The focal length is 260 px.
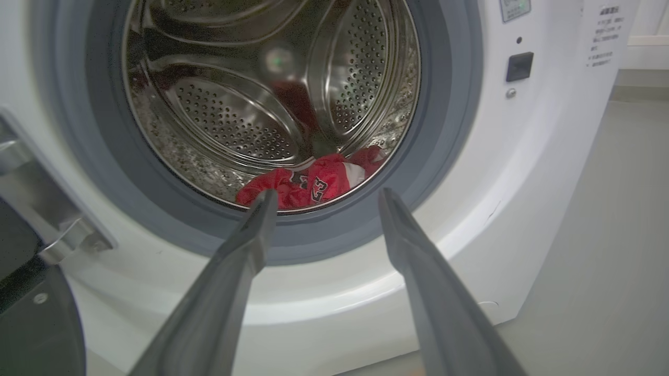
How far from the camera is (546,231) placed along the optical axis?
0.330 metres

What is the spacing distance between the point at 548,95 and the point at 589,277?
0.525m

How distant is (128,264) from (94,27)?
0.719ft

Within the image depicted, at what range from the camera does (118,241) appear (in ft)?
0.808

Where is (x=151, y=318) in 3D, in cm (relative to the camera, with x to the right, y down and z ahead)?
(-20.1, 15.5, 28.1)

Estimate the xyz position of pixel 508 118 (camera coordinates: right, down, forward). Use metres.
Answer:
(0.172, -0.061, 0.249)

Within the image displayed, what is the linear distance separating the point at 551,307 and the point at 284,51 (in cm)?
73.9

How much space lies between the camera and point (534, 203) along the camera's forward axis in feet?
0.962

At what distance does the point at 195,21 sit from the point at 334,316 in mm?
552

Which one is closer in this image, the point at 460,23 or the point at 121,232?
the point at 460,23

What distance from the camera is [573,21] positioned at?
0.636ft

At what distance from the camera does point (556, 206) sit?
0.306 meters

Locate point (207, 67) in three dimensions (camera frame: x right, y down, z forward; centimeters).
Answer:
(-25.1, -22.9, 51.6)

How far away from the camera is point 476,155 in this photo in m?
0.268

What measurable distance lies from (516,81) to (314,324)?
0.359 metres

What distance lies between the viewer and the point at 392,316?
0.369 meters

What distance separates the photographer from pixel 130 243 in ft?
0.820

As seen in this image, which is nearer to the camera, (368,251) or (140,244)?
(140,244)

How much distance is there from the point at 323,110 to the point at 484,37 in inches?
17.30

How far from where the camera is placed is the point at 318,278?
325 millimetres

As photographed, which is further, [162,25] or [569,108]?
[162,25]

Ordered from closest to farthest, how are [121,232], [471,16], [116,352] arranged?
1. [471,16]
2. [121,232]
3. [116,352]

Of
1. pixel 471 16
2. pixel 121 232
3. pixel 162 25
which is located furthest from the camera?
pixel 162 25
